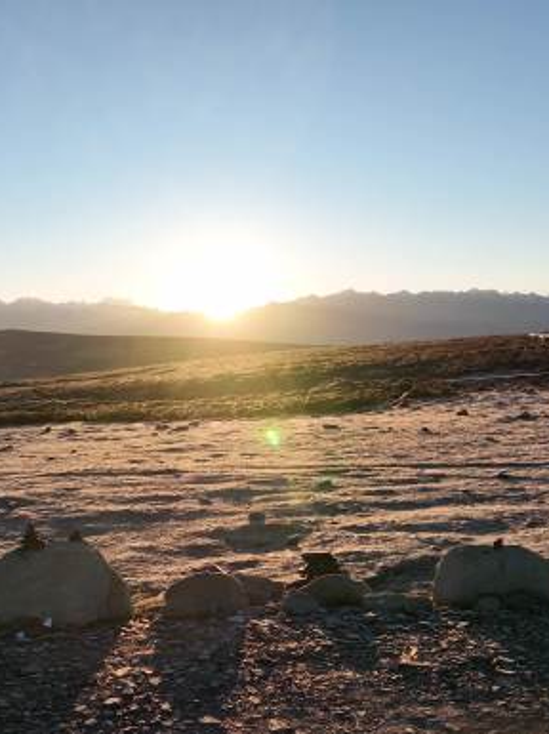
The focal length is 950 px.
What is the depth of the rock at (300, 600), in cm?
914.1
